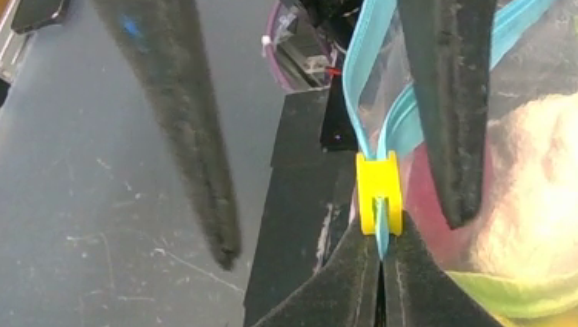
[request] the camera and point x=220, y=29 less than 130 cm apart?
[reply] Yes.
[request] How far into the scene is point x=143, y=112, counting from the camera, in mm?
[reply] 626 mm.
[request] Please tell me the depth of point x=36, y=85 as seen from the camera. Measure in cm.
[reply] 74.7 cm.
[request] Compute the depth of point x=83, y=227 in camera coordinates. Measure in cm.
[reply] 59.5 cm.
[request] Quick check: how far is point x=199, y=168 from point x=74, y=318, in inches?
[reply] 18.5 in.
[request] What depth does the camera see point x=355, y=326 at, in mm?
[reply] 83 mm.
